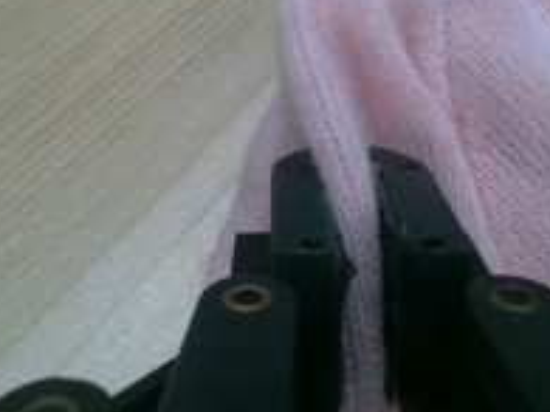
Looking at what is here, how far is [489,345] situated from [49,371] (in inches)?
3.80

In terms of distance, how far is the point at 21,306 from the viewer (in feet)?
0.433

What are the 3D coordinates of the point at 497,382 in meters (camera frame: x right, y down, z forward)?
(0.023, 0.018, 0.063)

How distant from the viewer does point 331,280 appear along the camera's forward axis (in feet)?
0.259

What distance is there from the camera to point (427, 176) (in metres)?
0.096

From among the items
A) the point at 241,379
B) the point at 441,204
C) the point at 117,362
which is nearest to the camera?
the point at 241,379

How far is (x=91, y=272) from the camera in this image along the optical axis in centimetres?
13.4

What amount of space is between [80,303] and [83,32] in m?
0.064

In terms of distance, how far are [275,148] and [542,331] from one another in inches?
3.08

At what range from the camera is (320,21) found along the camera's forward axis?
0.125m

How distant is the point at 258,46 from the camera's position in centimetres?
14.6

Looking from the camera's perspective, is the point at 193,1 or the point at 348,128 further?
the point at 193,1

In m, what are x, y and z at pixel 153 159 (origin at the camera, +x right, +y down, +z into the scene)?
(-0.028, -0.011, 0.140)

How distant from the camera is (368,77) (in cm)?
12.0

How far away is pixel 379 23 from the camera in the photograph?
0.407ft

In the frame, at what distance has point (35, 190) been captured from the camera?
0.450ft

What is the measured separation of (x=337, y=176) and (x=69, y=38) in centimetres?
8.6

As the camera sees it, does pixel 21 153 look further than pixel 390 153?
Yes

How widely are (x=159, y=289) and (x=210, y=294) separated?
63 millimetres

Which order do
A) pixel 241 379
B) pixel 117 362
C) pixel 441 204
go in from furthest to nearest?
pixel 117 362, pixel 441 204, pixel 241 379

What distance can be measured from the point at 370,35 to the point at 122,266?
7.2 centimetres

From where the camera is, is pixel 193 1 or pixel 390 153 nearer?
pixel 390 153

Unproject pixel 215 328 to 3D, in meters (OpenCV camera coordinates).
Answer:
(-0.006, 0.013, 0.067)
